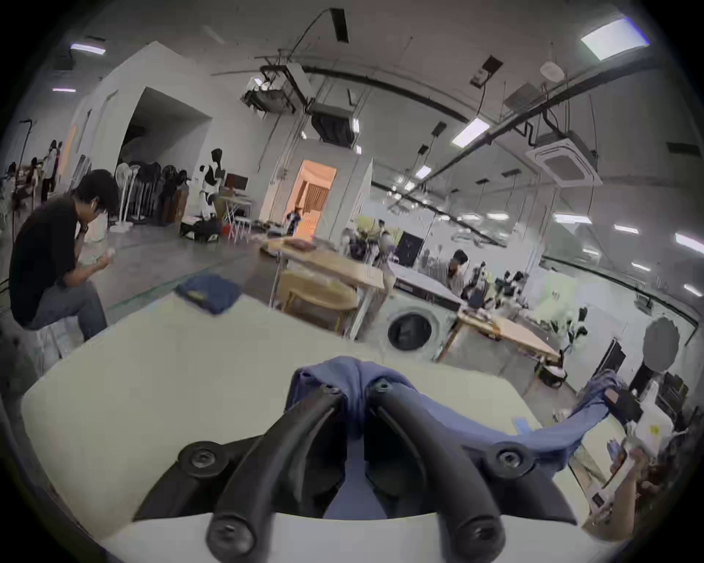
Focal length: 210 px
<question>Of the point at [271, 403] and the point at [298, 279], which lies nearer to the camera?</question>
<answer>the point at [271, 403]</answer>
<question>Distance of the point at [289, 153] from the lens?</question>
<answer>5.33 m</answer>
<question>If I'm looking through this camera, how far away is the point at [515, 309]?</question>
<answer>3.63 m</answer>
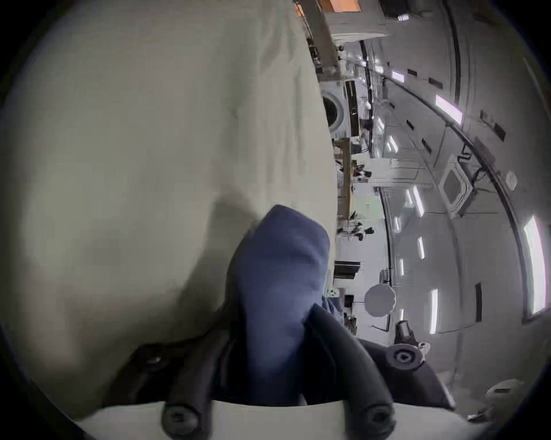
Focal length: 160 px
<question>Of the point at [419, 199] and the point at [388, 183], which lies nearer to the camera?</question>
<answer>the point at [419, 199]</answer>
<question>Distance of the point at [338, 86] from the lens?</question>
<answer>0.99 m</answer>
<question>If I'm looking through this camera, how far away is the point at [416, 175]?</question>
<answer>5.41 m</answer>
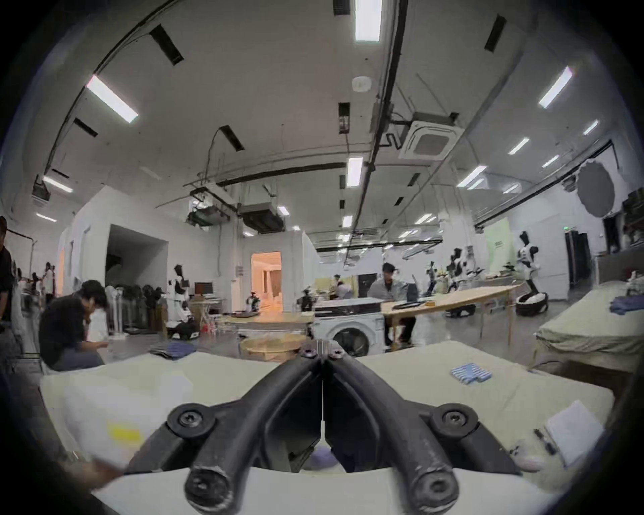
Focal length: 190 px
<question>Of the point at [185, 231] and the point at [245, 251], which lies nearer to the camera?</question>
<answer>the point at [185, 231]</answer>
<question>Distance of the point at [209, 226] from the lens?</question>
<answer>6.24 m</answer>
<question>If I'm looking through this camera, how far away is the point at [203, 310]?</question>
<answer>4.24 m</answer>
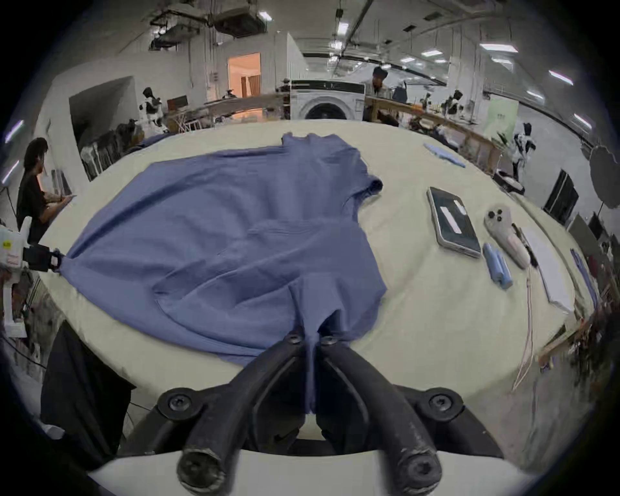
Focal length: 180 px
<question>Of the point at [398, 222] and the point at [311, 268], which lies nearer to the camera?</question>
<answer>the point at [311, 268]</answer>
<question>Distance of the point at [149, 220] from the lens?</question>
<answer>0.17 m</answer>
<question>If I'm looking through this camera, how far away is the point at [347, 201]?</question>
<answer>0.25 m</answer>
